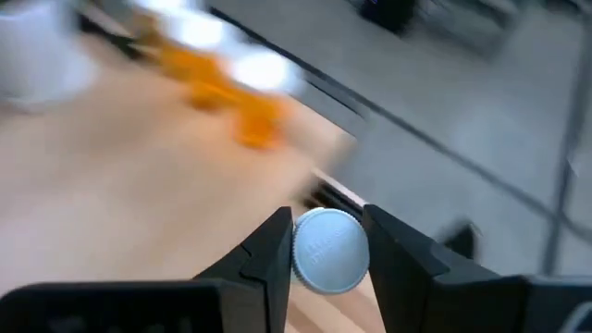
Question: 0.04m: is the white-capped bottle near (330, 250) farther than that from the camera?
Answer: Yes

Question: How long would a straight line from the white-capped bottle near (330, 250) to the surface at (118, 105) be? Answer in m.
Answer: 0.239m

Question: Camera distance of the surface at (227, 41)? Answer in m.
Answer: 0.219m

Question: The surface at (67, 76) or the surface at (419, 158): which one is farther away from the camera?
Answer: The surface at (419, 158)

